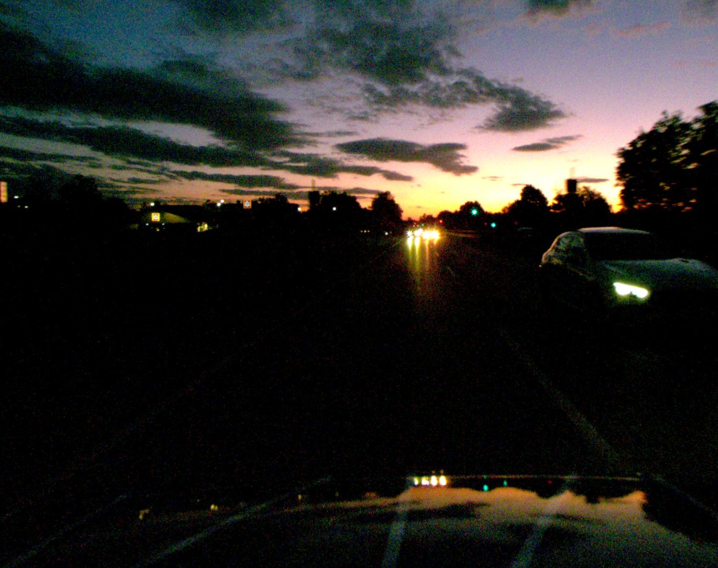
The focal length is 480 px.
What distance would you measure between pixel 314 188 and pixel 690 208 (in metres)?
32.6

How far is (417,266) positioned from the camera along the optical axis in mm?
20448

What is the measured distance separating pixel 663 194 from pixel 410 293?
3455 cm

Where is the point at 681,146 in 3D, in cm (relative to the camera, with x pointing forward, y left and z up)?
(3401, -2551, 1066)

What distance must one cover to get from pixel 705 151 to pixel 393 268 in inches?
1021

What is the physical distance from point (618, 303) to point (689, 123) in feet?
121

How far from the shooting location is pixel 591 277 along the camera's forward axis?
24.5 feet

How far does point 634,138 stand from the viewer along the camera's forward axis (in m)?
37.5

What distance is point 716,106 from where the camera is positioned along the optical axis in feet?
92.4

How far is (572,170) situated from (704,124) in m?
18.0

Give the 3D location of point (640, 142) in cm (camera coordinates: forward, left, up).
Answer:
(3604, -2337, 1156)

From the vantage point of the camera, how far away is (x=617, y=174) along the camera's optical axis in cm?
4043

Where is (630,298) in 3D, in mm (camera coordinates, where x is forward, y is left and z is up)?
(7113, -4298, -235)

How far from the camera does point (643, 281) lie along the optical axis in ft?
23.3

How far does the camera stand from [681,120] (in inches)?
1365

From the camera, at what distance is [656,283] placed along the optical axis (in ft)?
23.3

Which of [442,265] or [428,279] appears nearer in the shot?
[428,279]

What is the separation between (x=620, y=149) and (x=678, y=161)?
495 centimetres

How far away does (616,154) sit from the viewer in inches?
1564
